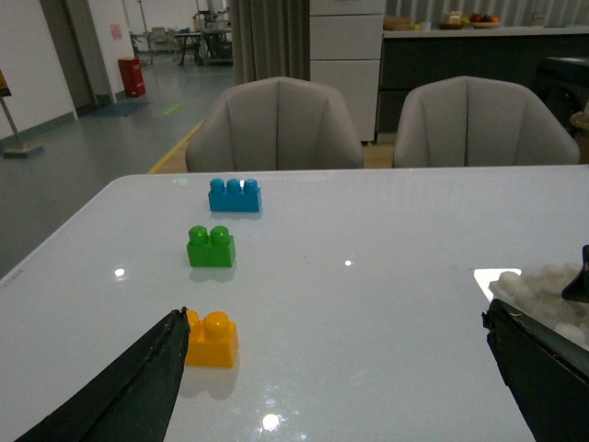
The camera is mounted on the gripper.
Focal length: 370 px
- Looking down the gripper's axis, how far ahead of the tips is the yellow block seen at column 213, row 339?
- 18.9 cm from the fingertips.
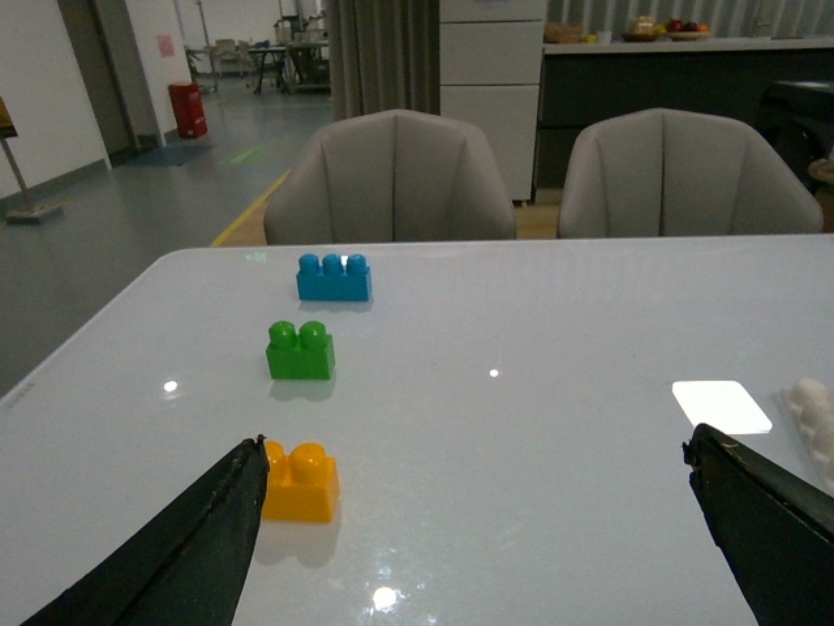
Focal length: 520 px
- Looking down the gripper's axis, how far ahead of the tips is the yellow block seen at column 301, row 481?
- 18.8 cm from the fingertips.
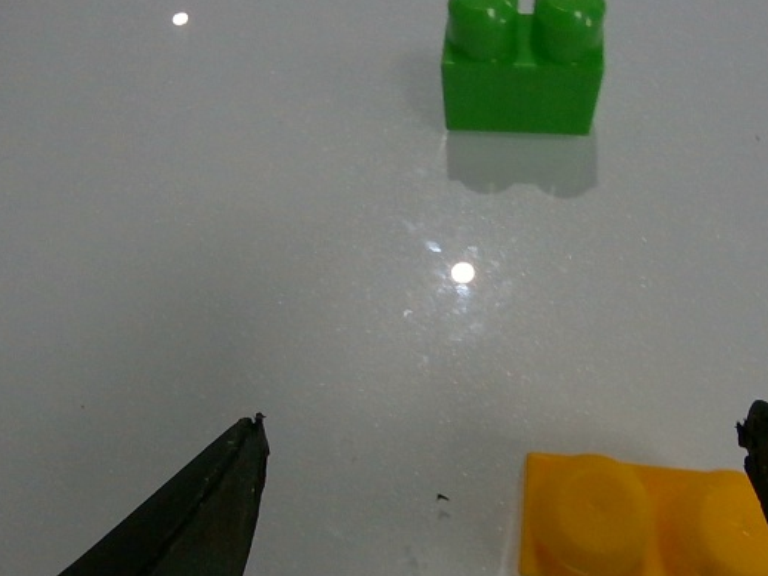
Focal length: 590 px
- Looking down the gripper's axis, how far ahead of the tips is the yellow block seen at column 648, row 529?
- 1.5 cm from the fingertips.
